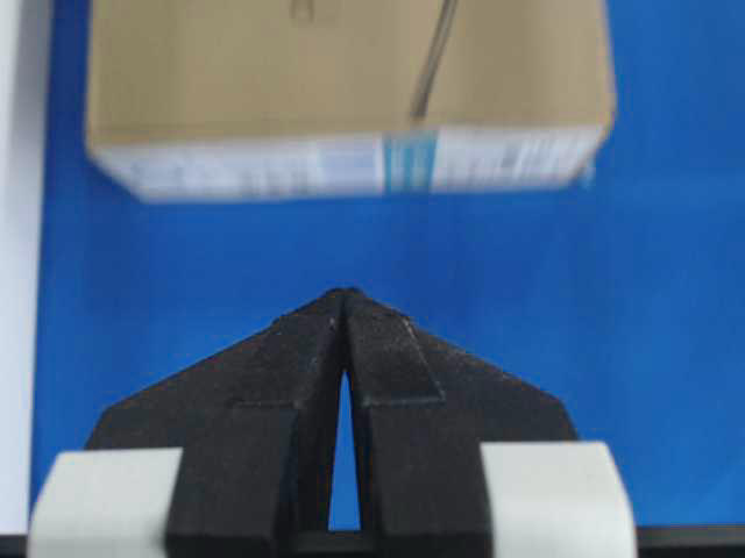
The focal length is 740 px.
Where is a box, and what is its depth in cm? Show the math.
Position in the image: (348, 69)
Edge pixels: (86, 101), (614, 101)
Apparent size = 614 - 86 = 528 px
Physical size ~ 20.4 cm
Depth = focal length * physical size / apparent size = 740 * 20.4 / 528 = 28.6 cm
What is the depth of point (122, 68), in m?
0.289
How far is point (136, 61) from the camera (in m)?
0.290
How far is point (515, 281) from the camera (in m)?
0.333
